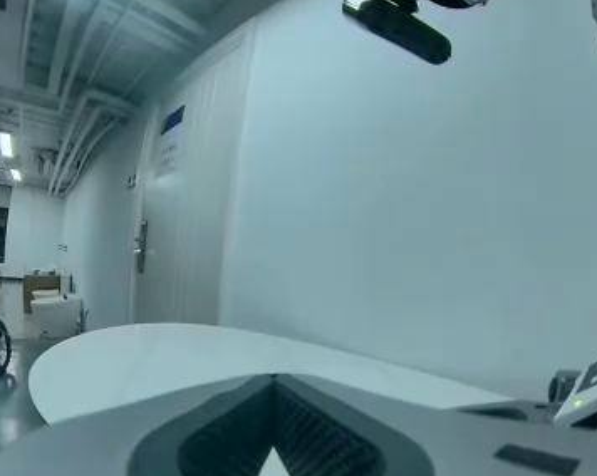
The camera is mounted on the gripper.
When you look at this photo, can you tell me which of the two, the point at (267, 173) or the point at (99, 56), is positioned farther away from the camera that took it?
=> point at (99, 56)
What is the Euclidean distance between the point at (208, 22) and the point at (190, 196), in cm?
=> 100.5
Please tell me the depth of the point at (91, 176) as seen from the camera. Give it in cm.
=> 205.0
The point at (208, 22) vs the point at (228, 188): is the first one farther from the camera? (Y/N)
=> Y
Please tell me the depth of the point at (66, 295) as seen from the camera. Give it in cm.
=> 203.9
i need the depth for the point at (190, 196)
Give it in cm.
=> 98.5
